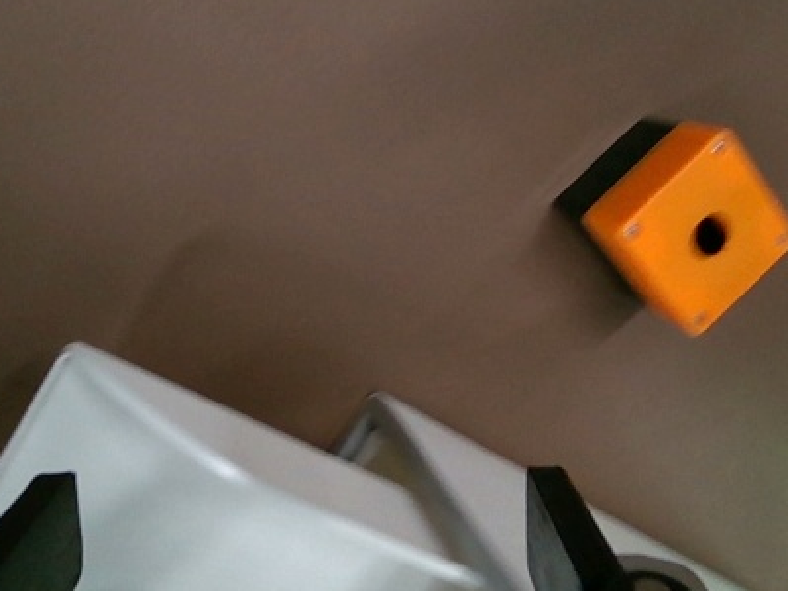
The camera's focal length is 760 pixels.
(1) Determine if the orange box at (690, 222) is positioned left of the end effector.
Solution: no
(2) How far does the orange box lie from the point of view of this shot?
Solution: Somewhere near 14 in.
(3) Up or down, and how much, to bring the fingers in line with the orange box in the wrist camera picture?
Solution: You need 1 in up.
